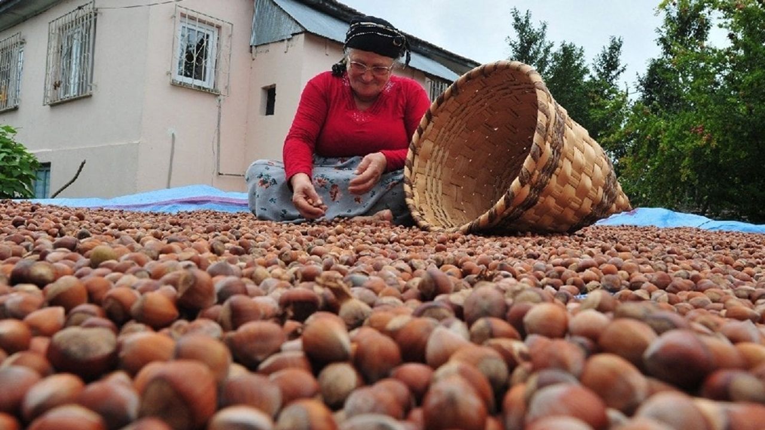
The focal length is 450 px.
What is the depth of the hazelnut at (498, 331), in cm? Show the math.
Opposite edges: (469, 338), (519, 333)
Actual size ≈ 2.1 cm
Apparent size = √((519 − 469)² + (338 − 333)²) = 50 px
Distance = focal length × actual size / apparent size = 450 × 2.1 / 50 = 18.9 cm
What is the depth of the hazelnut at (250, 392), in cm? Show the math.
Opposite edges: (219, 390), (282, 402)
Actual size ≈ 2.1 cm
Apparent size = √((282 − 219)² + (402 − 390)²) = 64 px
Distance = focal length × actual size / apparent size = 450 × 2.1 / 64 = 14.8 cm
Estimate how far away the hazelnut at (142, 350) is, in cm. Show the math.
Opposite edges: (119, 364), (174, 341)
Actual size ≈ 2.3 cm
Apparent size = √((174 − 119)² + (364 − 341)²) = 60 px
Distance = focal length × actual size / apparent size = 450 × 2.3 / 60 = 17.2 cm
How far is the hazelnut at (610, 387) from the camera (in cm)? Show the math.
Opposite edges: (589, 357), (640, 404)
Actual size ≈ 2.2 cm
Apparent size = √((640 − 589)² + (404 − 357)²) = 69 px
Distance = focal length × actual size / apparent size = 450 × 2.2 / 69 = 14.3 cm
